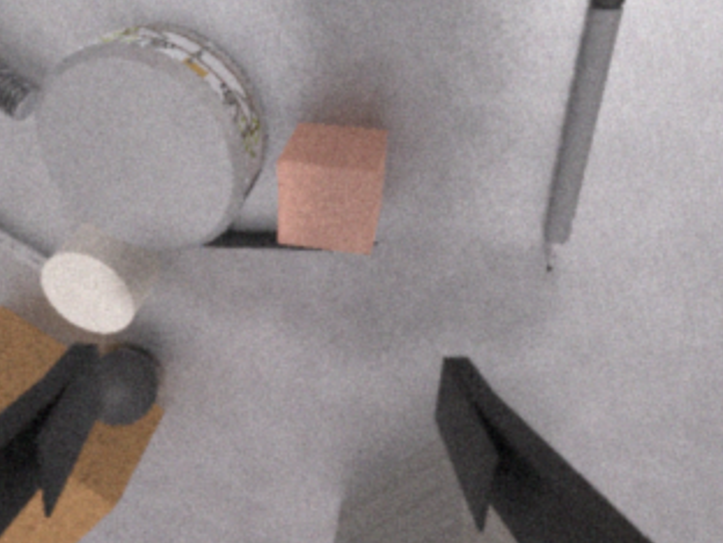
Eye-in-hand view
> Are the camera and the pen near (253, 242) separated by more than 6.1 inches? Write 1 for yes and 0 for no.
1
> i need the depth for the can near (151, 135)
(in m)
Approximately 0.198 meters.
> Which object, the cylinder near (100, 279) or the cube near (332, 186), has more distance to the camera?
The cylinder, it's more distant.
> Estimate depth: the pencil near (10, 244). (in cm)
27.6 centimeters or so.
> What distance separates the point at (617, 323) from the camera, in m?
0.264 meters, roughly.
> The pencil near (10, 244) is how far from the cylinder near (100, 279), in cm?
It comes to 6.9 centimeters.
